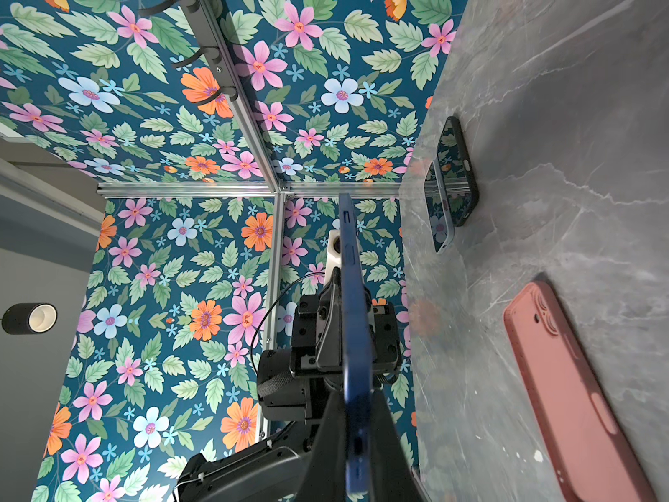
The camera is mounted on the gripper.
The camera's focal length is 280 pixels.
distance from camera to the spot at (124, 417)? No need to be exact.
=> The spot at (124, 417) lies at roughly 788 millimeters from the camera.
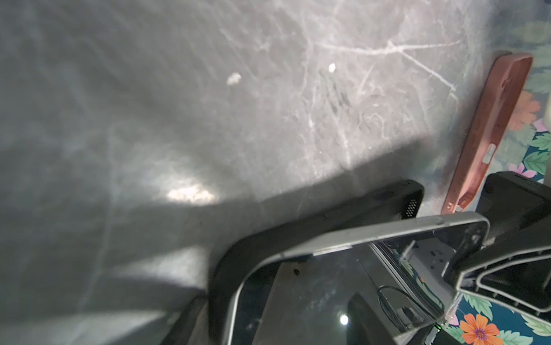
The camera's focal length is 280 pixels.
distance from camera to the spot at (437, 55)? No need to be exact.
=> The spot at (437, 55) lies at roughly 142 millimeters from the camera.
